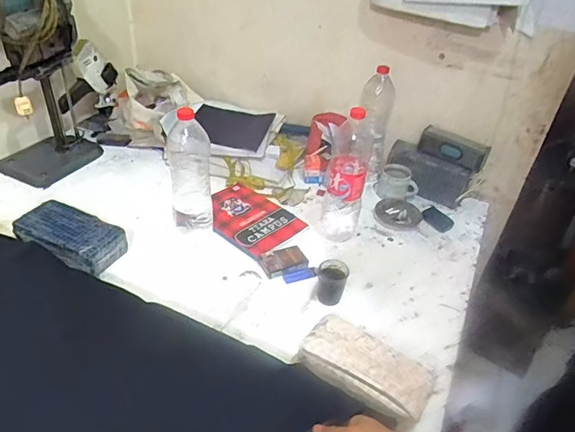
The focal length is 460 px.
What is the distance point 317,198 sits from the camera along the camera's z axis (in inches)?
48.61

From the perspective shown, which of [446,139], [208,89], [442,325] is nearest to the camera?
[442,325]

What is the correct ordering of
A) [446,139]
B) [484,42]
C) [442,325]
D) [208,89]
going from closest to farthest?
[442,325]
[484,42]
[446,139]
[208,89]

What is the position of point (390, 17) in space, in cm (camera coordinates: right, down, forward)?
(26.4, -51.0, 119.0)

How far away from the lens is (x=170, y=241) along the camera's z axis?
3.466ft

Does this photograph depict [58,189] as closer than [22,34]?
No

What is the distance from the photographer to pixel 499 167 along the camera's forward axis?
1291mm

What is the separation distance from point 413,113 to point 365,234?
383mm

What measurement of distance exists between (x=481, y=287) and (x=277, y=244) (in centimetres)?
120.2

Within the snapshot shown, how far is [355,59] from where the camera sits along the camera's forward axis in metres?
1.256

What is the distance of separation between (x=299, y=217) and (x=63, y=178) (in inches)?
25.08

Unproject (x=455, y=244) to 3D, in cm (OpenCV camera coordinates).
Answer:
(42.2, 7.2, 116.1)

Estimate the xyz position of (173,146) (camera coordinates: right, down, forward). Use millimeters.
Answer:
(-232, -140, 940)

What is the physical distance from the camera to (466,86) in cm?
121.3

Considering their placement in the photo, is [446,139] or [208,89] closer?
[446,139]

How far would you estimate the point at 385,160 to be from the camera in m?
1.372

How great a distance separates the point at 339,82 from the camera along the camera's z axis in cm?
131.6

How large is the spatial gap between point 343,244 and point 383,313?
21.8 centimetres

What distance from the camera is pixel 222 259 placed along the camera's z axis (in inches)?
40.75

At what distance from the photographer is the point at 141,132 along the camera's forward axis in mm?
1367

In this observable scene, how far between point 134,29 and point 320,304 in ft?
3.812

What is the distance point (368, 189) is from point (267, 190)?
0.296 meters

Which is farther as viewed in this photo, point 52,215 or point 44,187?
point 44,187
